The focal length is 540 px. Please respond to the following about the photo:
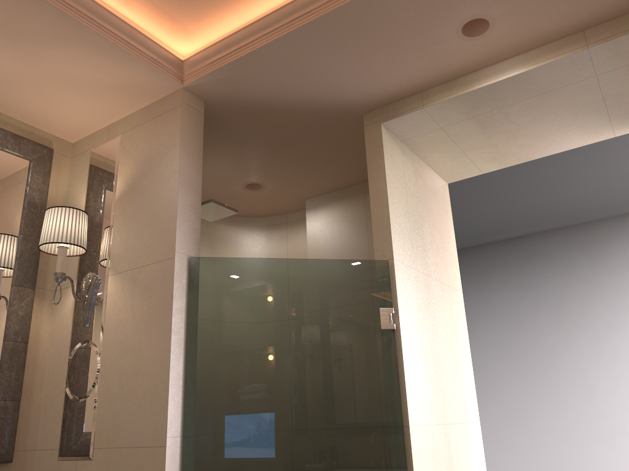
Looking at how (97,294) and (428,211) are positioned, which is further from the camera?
(428,211)

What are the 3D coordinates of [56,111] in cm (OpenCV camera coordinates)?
(-110, -53, 234)

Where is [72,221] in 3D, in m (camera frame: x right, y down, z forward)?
(-0.94, -0.05, 2.11)

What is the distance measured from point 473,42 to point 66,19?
4.69 feet

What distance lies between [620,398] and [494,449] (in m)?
1.03

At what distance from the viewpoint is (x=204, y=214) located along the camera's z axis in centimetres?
277

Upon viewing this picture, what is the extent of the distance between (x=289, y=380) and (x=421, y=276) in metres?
3.33

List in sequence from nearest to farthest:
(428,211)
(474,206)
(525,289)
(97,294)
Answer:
(97,294) → (428,211) → (474,206) → (525,289)

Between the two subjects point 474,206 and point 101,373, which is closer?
point 101,373

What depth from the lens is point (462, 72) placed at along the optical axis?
86.1 inches

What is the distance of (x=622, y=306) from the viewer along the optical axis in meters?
4.10

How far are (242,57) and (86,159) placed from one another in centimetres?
94

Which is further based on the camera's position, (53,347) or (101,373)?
(53,347)

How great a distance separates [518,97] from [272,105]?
3.36 ft

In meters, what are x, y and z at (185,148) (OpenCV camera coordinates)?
(-0.51, -0.34, 2.14)

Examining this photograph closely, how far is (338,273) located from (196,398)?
6.35 ft

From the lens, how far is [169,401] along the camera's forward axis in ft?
5.92

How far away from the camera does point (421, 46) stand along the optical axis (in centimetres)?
203

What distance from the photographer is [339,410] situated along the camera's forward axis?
523cm

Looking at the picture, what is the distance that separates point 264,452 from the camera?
500cm

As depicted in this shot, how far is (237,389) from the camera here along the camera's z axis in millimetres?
5200

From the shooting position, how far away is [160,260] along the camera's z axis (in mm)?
2007

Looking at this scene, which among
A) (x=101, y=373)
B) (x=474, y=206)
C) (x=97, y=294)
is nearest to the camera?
(x=101, y=373)
